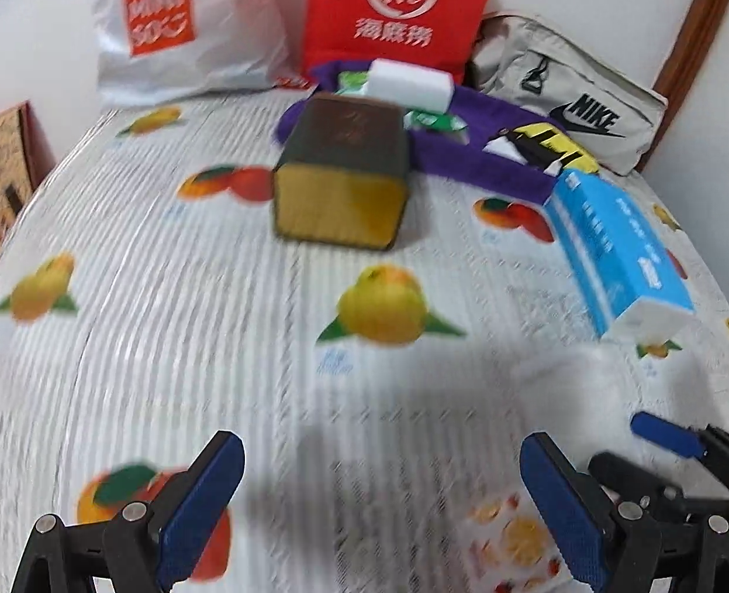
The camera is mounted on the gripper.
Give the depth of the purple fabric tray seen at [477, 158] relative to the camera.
29.9cm

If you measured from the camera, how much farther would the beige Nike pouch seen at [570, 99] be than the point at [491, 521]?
25.9cm

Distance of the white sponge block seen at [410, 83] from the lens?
29.9cm

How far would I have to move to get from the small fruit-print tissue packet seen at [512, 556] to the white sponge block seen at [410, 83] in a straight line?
37.3cm

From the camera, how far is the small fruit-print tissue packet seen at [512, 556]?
13.1cm

